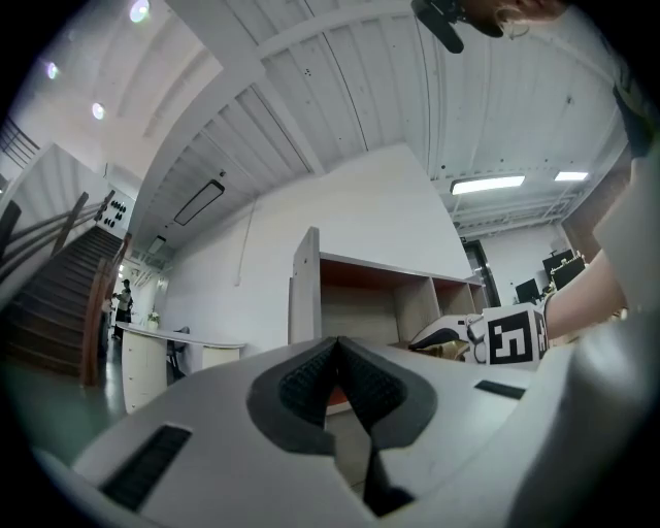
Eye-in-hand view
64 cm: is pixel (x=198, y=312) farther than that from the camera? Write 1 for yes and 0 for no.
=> 1
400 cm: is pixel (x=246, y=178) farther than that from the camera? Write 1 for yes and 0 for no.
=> 0
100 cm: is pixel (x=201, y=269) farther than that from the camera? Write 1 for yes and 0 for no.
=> 1
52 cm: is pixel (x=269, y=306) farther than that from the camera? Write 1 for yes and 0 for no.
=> 1
